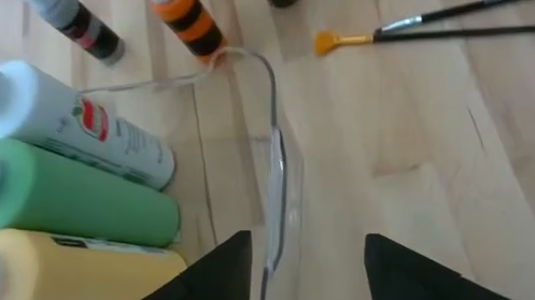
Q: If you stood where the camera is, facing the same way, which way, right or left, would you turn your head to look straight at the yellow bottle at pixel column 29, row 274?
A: Left
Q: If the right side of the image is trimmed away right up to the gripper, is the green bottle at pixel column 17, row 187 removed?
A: No
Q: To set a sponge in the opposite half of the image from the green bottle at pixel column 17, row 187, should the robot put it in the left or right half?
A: Right
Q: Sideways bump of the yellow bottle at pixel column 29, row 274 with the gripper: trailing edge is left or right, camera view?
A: Right
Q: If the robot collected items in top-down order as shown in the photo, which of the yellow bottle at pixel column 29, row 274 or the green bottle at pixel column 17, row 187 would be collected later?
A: The yellow bottle
